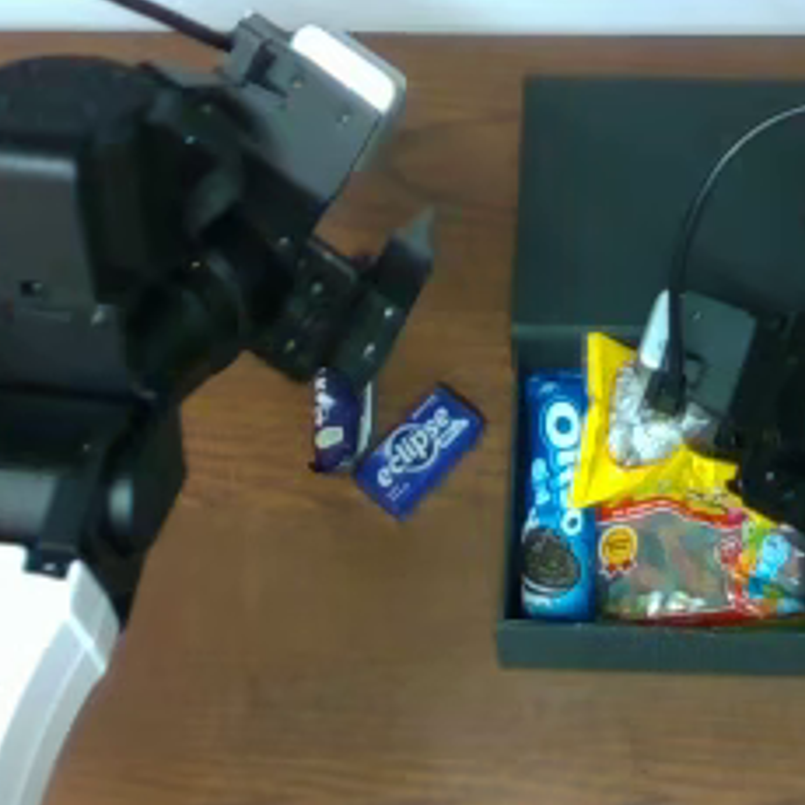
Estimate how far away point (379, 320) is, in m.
0.642
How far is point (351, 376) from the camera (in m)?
0.664
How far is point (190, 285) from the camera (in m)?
0.578
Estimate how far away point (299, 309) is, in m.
0.626
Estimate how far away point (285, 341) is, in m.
0.638
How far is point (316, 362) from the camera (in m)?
0.639
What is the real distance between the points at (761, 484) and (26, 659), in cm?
41.4
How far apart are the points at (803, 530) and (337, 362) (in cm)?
26.1
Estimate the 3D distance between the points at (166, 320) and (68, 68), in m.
0.086
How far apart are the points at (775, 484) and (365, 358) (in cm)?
23.0
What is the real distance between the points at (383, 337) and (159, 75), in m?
0.129
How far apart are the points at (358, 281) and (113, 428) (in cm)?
14.9
